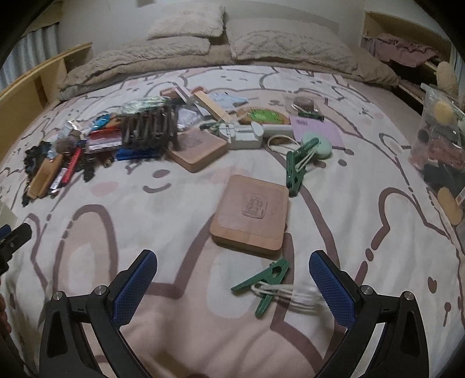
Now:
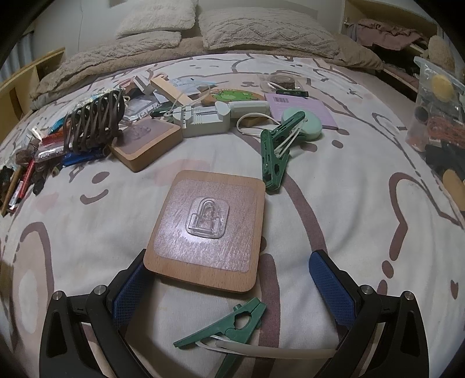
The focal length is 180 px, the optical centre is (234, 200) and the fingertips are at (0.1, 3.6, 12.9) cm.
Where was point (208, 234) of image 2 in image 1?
[255, 216]
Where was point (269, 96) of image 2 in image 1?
[292, 119]
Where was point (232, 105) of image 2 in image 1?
[265, 127]
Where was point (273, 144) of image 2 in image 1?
[294, 162]
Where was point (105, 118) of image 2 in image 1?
[165, 126]
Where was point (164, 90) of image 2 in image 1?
[207, 106]
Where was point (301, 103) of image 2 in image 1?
[317, 126]
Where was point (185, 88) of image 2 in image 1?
[223, 104]
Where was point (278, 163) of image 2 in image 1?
[297, 176]
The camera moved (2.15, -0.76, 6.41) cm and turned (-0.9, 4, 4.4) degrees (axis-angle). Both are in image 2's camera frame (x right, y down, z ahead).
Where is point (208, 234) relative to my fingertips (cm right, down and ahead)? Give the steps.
In image 1: (255, 216)
Lens distortion: small
Without the rotation = (255, 216) rotated by (0.9, -4, -4.4) degrees = (243, 212)
Parallax in x = 243 - 208 = 35 px
Pixels from centre = 243 - 234 = 9 px
Depth = (focal length * move right - pixels from centre * move ahead) / parallax = (180 * 2.15 - 9 * 6.41) / 35 = (387 - 57.69) / 35 = 329.31 / 35 = 9.4 cm
Right of the camera = (x - centre x) * depth / focal length = (208 - 234) * 9.4 / 180 = -1.4 cm
Down from the camera = (y - centre y) * depth / focal length = (234 - 200) * 9.4 / 180 = 1.8 cm
Offset = (right, down, depth) - fingertips = (-1.4, 1.8, 9.4) - (0.1, 3.6, 12.9) = (-1.5, -1.8, -3.5) cm
Would closing now pinch that exact spot? no
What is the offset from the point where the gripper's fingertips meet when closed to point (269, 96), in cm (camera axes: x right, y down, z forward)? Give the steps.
In image 1: (292, 119)
Lens distortion: too large to triangulate
Depth by eye ~ 22.1 cm
Right of the camera ~ 5.0 cm
Down from the camera ~ -14.7 cm
Offset = (right, down, depth) - fingertips = (5.0, -14.7, 22.1) - (0.1, 3.6, 12.9) = (4.9, -18.3, 9.2) cm
Would closing now pinch that exact spot? no
